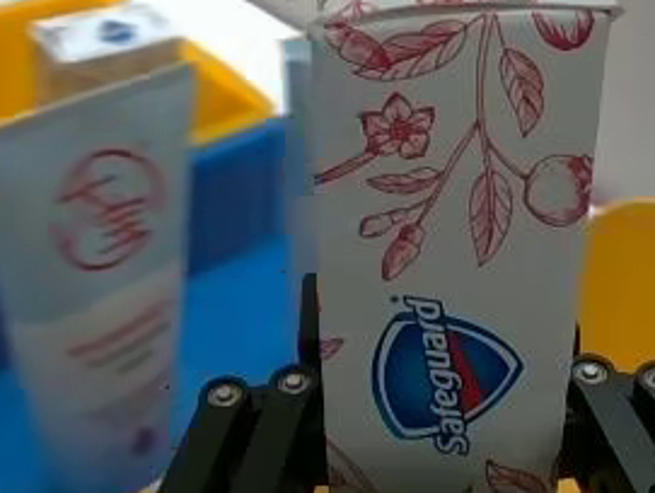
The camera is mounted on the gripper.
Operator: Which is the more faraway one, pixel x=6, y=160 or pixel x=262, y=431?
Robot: pixel x=6, y=160
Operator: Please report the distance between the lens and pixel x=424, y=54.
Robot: roughly 111mm
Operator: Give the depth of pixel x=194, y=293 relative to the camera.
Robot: roughly 467mm
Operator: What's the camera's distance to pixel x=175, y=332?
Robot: roughly 326mm
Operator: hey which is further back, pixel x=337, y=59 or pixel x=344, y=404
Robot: pixel x=344, y=404
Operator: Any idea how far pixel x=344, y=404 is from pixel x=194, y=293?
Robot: roughly 333mm
